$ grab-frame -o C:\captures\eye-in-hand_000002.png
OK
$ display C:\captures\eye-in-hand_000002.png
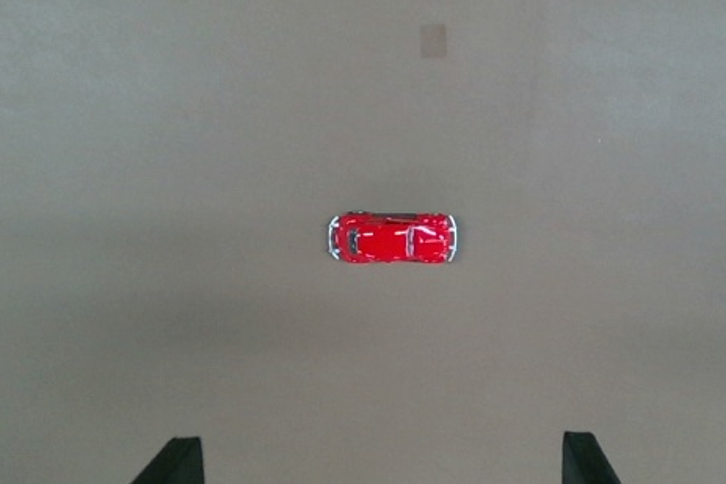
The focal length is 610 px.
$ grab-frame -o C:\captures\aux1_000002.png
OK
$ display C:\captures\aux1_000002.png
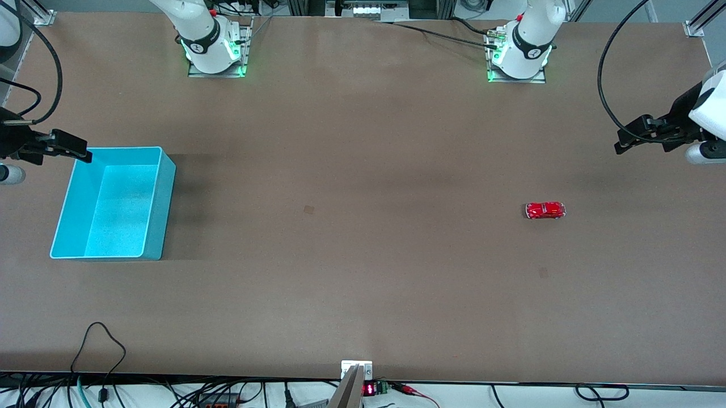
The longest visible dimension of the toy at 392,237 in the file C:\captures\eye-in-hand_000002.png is 119mm.
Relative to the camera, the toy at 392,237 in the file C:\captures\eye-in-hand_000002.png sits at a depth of 544mm.
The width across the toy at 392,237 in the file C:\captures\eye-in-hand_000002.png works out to 43mm.
